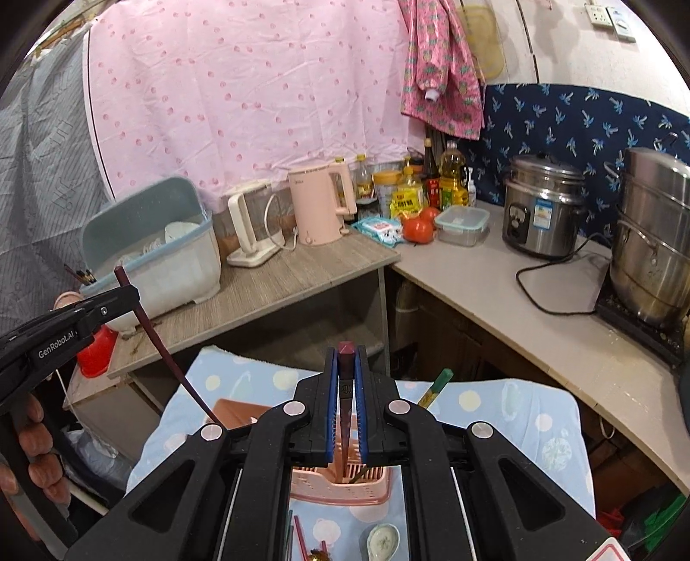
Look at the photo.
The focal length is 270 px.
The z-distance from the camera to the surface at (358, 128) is 86 cm.
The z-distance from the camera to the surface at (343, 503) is 26 cm.
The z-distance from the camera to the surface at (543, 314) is 44 cm.
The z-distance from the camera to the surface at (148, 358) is 46 cm.
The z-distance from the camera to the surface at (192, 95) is 52 cm.
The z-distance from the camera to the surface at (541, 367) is 35 cm.
